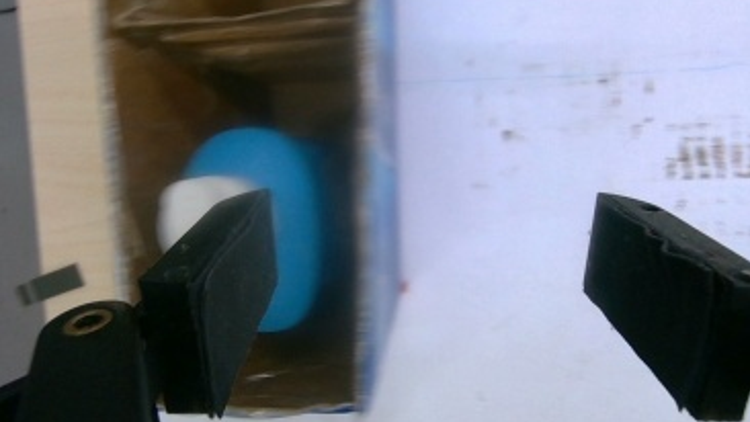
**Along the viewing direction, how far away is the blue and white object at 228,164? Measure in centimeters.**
That's 16.7 centimetres.

